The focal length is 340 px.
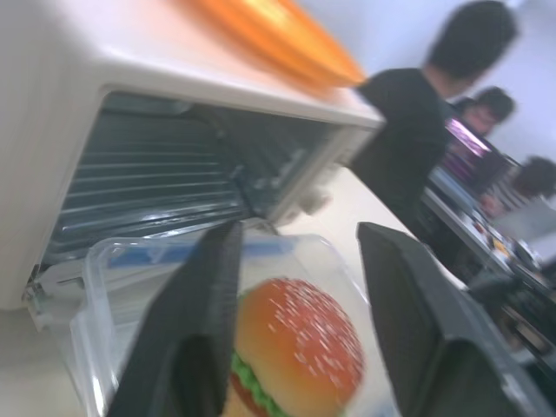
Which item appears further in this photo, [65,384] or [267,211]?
[267,211]

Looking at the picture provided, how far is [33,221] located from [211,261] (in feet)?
0.387

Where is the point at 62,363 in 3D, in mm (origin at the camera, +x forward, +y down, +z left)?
(188, 86, 120)

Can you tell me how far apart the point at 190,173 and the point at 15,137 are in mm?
208

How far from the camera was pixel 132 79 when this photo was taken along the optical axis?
12.5 cm

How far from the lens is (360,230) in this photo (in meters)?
0.100

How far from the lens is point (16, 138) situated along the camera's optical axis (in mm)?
125

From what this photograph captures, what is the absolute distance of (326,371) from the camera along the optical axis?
0.181 meters

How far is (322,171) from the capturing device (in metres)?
0.349

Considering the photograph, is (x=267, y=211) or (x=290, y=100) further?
(x=267, y=211)

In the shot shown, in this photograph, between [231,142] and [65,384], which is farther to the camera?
[231,142]

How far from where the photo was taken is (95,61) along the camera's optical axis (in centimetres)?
11.4

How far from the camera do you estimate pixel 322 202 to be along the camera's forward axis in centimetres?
39.3

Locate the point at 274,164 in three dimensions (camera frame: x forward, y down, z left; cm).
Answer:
(37.5, -4.9, 0.3)

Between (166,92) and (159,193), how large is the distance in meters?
0.160

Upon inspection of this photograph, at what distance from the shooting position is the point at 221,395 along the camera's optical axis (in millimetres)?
71

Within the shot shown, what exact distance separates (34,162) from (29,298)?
0.103m
